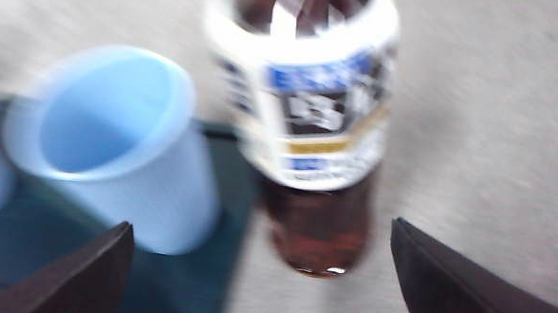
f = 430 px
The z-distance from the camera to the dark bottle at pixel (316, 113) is 14.3 cm.
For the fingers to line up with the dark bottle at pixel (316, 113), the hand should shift 1.7 cm to the right.
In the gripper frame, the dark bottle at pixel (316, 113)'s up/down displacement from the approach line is 2.6 cm up.
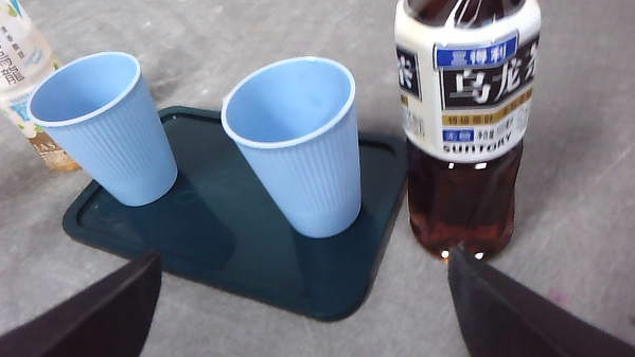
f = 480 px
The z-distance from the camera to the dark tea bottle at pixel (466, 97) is 21.1 cm.
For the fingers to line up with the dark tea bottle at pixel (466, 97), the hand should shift 7.1 cm to the right.
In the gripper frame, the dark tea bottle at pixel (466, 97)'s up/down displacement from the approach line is 1.7 cm up.
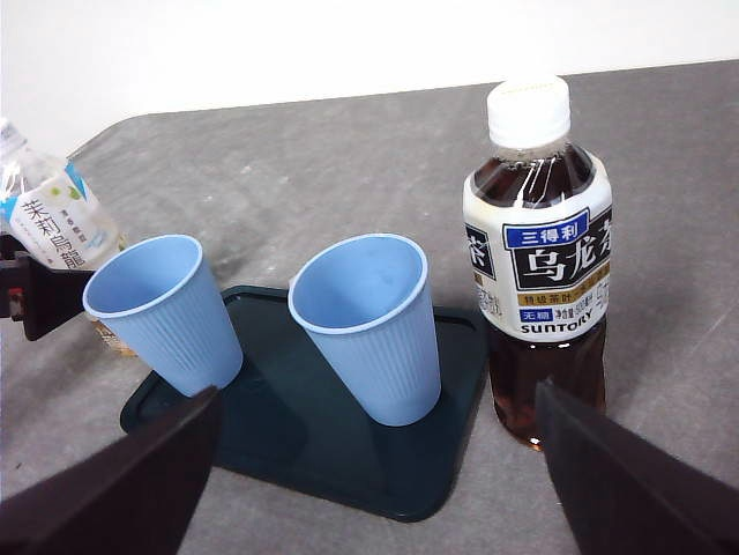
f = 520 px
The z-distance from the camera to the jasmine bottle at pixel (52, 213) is 35.4 cm.
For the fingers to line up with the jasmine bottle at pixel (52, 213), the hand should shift 22.1 cm to the left.
